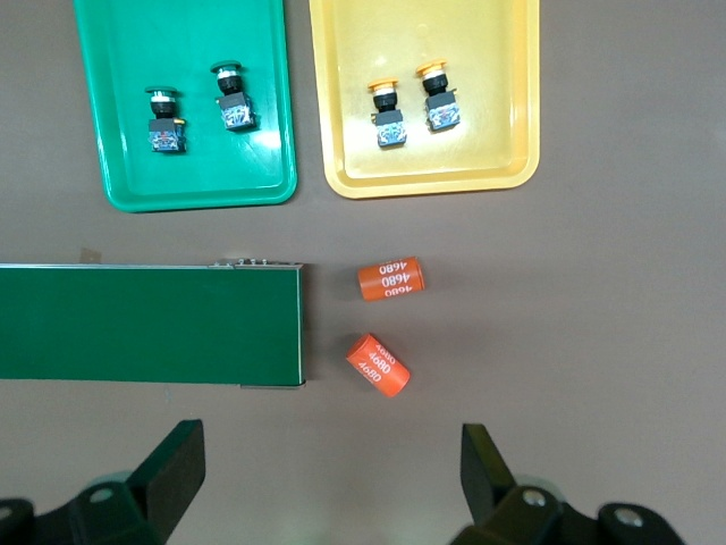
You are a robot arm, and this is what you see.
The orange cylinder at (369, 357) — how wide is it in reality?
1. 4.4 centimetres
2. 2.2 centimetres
1.

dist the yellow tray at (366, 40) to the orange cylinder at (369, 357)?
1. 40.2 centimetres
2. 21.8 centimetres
1.

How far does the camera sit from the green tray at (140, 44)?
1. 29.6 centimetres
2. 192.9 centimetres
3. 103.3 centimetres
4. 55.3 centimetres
4.

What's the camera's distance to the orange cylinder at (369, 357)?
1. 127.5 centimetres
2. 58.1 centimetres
2.

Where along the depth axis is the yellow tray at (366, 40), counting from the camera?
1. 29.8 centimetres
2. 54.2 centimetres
2.

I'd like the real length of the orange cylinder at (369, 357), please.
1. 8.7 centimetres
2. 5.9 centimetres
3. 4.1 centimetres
1.

